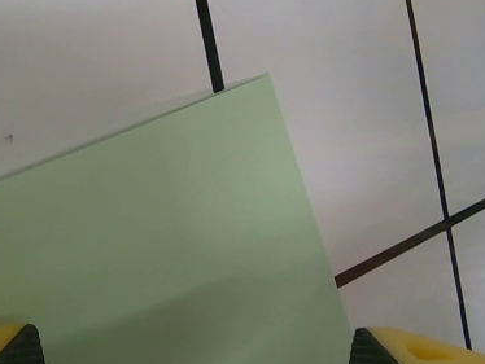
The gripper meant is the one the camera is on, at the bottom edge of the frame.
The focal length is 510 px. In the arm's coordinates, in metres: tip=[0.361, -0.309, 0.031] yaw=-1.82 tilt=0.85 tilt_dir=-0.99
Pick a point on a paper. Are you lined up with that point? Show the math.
Paper: pixel (152, 264)
Going straight down, the gripper lands at: (132, 331)
Offset right in the picture: about 0.005 m
Offset up in the picture: about 0.014 m
Picture right, in the arm's axes = (cos(yaw), sin(yaw)) = (cos(-1.82), sin(-1.82)) = (-0.247, -0.969)
Picture up, in the arm's axes = (-sin(yaw), cos(yaw)) = (0.969, -0.247)
Move = offset right * picture right + offset up * picture up = 0.005 * (-0.247, -0.969) + 0.014 * (0.969, -0.247) = (0.012, -0.008) m
New position = tip + move = (0.361, -0.309) + (0.012, -0.008) = (0.373, -0.317) m
Length of the move = sqrt(0.012^2 + (-0.008)^2) = 0.014 m
Lined up (within 0.02 m)? 0.014 < 0.02, so yes
